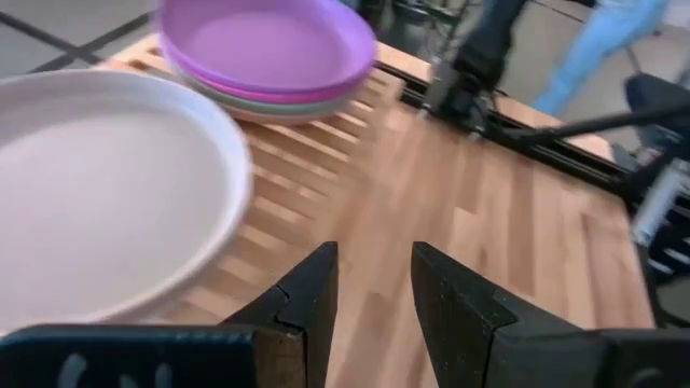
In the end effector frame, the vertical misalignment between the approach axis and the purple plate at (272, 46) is 3.0 inches up.
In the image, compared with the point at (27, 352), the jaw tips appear higher.
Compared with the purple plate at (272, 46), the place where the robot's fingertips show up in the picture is lower.
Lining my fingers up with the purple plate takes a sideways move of 3.3 inches to the left.
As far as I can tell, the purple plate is 13.2 inches from the camera.
